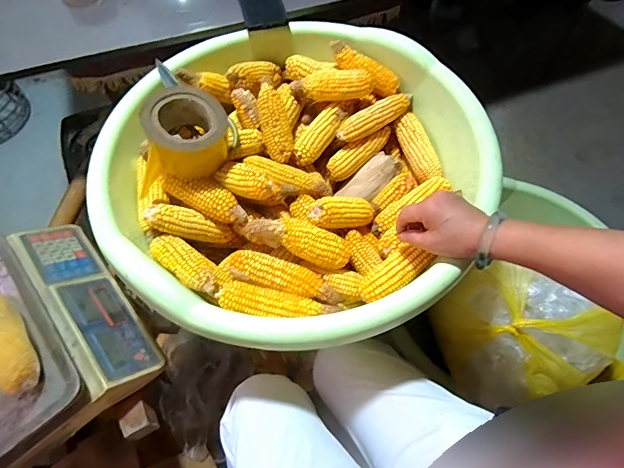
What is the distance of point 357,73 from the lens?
0.62 metres

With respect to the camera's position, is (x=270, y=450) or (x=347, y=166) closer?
(x=270, y=450)

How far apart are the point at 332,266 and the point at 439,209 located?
0.18 metres

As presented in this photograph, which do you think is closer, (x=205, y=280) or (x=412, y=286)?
(x=412, y=286)

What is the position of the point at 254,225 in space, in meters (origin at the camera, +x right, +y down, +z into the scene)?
(-0.081, -0.012, 0.535)

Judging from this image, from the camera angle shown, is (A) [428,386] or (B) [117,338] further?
(B) [117,338]

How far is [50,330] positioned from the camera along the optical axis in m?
0.54

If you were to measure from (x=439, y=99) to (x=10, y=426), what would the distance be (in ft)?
2.50

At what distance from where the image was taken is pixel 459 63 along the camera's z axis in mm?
1730

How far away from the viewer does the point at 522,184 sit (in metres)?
0.97

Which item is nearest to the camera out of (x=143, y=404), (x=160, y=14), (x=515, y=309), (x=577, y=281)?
(x=577, y=281)

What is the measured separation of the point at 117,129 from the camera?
1.890 ft

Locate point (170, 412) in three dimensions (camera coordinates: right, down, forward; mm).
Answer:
(-276, 348, 743)

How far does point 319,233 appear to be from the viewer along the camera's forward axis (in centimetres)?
54.0

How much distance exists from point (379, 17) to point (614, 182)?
106.7cm

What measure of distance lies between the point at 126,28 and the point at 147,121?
944mm

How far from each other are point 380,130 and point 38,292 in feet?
1.96

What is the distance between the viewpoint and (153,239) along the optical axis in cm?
54.5

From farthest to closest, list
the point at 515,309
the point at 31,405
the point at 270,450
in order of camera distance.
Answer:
the point at 515,309
the point at 31,405
the point at 270,450

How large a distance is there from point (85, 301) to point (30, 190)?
0.93 metres

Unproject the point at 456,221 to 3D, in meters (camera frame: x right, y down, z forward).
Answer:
(0.159, -0.013, 0.421)

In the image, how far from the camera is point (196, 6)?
1250mm

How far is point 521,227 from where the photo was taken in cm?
39.8
